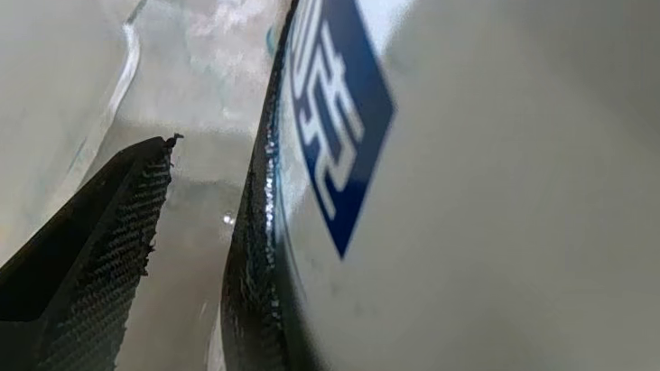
Q: need distance point x=200, y=126 to point x=195, y=252
Answer in cm.
A: Roughly 6.9 cm.
Q: Give the depth of point x=219, y=205 relative to the camera. Answer in cm.
A: Roughly 29.6 cm.
Q: Calculate the distance from point x=26, y=200 to point x=270, y=28. Answer in cm.
A: Roughly 16.8 cm.
Q: How much farther from the camera is point x=270, y=28 than point x=189, y=240, in cm?
A: Roughly 6.2 cm.
Q: Figure out whether point x=200, y=126 or point x=26, y=200 is nearer the camera.
A: Point x=26, y=200.
Q: How far is point x=195, y=252 from me, looking through this camera, in cm?
A: Roughly 28.3 cm.
